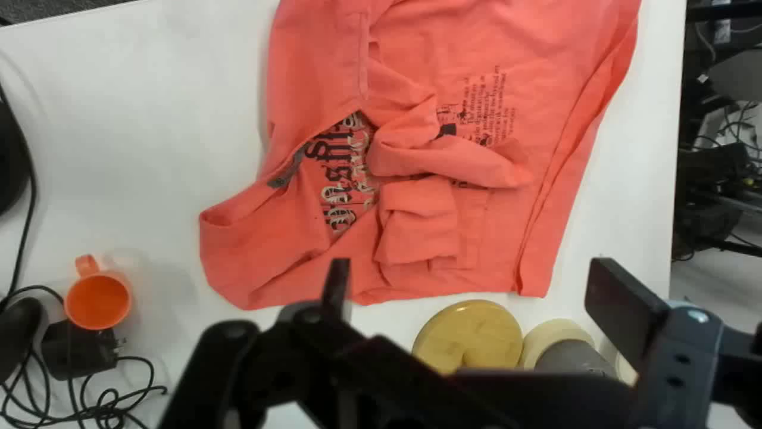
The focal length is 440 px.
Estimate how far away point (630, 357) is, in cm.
13.2
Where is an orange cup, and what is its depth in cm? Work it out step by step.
Position in the image: (99, 298)
Opposite edges: (90, 329), (106, 270)
Span in the image = √((106 − 90)² + (329 − 270)²) = 61 px
Actual span ≈ 6.4 cm
Depth = focal length × actual span / span in the image = 440 × 6.4 / 61 = 46.2 cm
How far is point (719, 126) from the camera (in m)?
1.273
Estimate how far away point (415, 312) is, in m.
0.588
